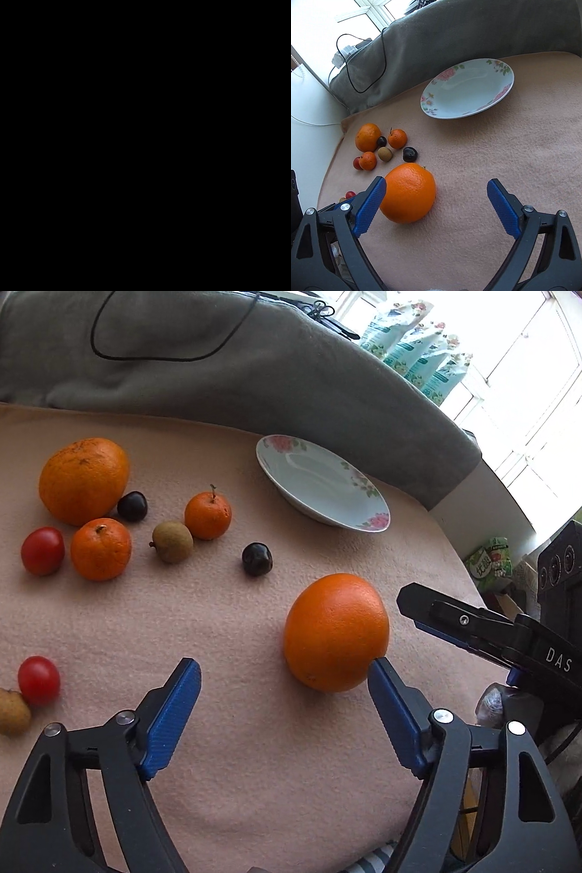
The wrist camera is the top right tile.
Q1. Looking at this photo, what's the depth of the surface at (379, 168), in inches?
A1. 10.1 in

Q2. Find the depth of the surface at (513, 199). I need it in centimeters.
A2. 7.5 cm

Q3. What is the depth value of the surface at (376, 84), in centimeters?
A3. 35.5 cm

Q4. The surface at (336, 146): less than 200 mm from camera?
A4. no

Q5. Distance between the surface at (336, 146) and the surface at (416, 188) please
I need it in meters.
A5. 0.497 m

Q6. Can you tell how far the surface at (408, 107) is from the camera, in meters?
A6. 0.323 m

